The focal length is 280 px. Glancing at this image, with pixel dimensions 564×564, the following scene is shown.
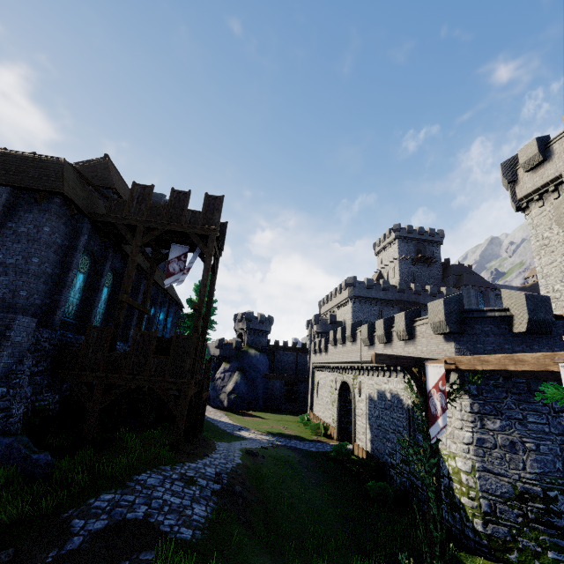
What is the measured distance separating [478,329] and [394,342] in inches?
273

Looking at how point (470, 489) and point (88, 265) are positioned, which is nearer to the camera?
point (470, 489)

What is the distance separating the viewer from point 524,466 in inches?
492

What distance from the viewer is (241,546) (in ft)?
25.6

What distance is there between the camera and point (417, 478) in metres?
17.3

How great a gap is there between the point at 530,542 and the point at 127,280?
2146 centimetres

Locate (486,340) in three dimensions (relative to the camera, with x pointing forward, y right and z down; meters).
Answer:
(14.23, 10.29, 2.96)

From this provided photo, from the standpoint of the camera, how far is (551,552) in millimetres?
11398

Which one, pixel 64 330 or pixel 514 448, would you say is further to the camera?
pixel 64 330

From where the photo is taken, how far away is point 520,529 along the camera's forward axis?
475 inches

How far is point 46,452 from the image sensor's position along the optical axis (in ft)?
31.5

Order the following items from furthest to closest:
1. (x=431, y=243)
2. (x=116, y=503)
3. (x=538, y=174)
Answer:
(x=431, y=243) > (x=538, y=174) > (x=116, y=503)

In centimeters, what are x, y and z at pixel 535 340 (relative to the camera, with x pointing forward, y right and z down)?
(1323, 1188, 275)

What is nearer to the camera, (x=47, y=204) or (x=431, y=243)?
(x=47, y=204)

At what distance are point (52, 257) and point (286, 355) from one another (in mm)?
51014

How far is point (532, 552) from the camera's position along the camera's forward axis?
38.3 feet

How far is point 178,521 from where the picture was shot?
25.7 ft

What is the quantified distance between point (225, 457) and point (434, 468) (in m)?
9.62

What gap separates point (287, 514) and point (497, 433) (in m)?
10.4

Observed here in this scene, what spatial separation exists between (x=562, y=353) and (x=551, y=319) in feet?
35.5

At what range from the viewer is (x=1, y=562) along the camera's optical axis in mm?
6145

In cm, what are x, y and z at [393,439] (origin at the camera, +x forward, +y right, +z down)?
(2039, 806, 1137)

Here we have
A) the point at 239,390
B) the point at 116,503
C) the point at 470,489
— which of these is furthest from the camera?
the point at 239,390
